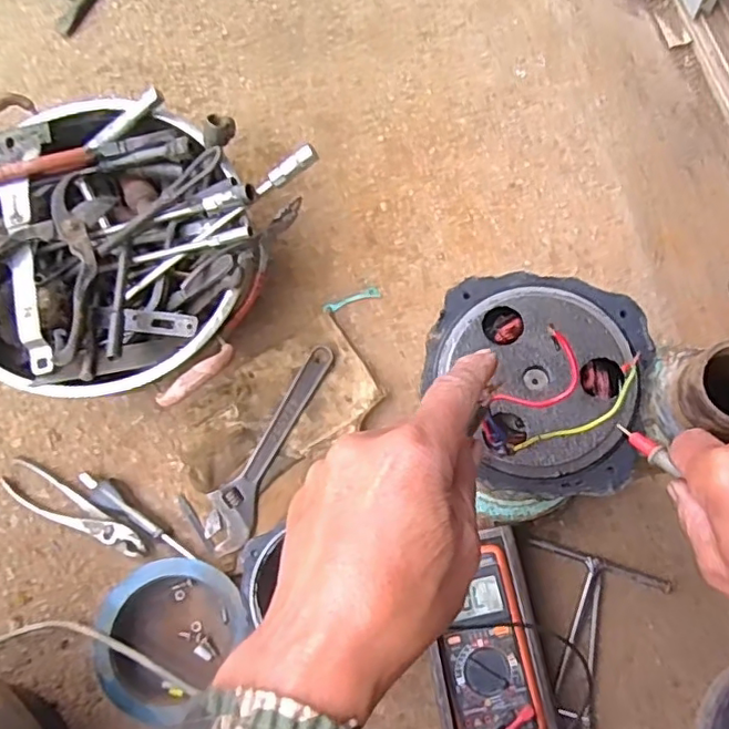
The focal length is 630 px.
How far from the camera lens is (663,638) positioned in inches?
24.27

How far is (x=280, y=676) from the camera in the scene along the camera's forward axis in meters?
0.213

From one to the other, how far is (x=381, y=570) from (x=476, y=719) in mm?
461

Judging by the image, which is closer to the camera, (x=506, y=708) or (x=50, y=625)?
(x=506, y=708)

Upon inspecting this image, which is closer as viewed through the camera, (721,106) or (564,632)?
(564,632)

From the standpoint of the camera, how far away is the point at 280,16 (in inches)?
36.50

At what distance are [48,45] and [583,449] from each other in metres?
0.949

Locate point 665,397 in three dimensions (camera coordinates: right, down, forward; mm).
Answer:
(184, 20, 369)

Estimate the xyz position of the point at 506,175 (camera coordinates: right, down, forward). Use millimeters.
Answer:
(181, -238, 795)

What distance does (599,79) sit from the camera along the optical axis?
83.8 centimetres

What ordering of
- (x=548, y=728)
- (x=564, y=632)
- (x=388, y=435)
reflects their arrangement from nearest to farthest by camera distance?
(x=388, y=435) → (x=548, y=728) → (x=564, y=632)

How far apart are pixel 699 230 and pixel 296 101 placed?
0.555 metres

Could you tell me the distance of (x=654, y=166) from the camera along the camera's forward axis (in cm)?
79.8

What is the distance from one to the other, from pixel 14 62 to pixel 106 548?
693mm

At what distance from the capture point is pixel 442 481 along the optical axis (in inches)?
9.70

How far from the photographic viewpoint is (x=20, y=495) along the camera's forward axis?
762mm

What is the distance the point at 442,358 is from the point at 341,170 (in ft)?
1.639

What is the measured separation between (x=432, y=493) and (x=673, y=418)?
0.201 m

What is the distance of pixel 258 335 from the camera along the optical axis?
2.540ft

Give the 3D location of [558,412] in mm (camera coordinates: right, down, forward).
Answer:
(122, 30, 384)

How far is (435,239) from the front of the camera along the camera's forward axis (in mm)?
783

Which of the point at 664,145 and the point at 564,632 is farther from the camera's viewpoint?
the point at 664,145

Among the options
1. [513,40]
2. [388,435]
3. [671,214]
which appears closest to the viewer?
[388,435]
